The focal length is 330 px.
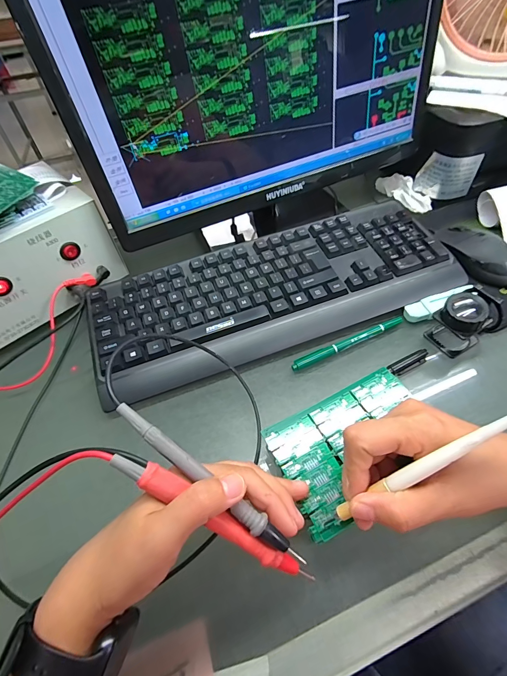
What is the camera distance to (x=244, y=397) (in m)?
0.339

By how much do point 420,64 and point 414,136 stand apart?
85 mm

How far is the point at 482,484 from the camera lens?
198 millimetres

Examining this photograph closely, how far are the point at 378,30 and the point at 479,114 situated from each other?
0.172 meters

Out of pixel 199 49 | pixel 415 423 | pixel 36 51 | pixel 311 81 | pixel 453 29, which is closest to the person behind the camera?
pixel 415 423

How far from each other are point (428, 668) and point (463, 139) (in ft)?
2.197

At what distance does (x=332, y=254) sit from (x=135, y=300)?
24.5 centimetres

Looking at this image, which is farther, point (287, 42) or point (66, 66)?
point (287, 42)

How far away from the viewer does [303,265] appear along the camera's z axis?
40.7cm

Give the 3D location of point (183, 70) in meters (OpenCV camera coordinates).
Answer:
(-0.069, -0.263, 0.329)

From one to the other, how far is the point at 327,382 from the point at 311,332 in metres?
0.062

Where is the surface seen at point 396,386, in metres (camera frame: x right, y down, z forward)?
(0.126, 0.043, 0.295)

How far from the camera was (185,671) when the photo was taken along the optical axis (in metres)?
0.227

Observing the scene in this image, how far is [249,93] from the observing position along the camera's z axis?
1.191ft

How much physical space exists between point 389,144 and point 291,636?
55.7 cm

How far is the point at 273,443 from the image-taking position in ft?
0.890

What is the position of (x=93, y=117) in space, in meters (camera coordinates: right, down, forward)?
(-0.155, -0.213, 0.323)

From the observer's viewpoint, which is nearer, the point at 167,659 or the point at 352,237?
the point at 167,659

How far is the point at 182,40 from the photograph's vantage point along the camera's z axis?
0.314m

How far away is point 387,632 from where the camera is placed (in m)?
0.229

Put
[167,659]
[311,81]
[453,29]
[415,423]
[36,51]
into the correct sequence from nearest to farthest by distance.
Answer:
[415,423]
[167,659]
[36,51]
[311,81]
[453,29]

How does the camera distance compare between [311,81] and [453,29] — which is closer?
[311,81]

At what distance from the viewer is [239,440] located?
318 mm
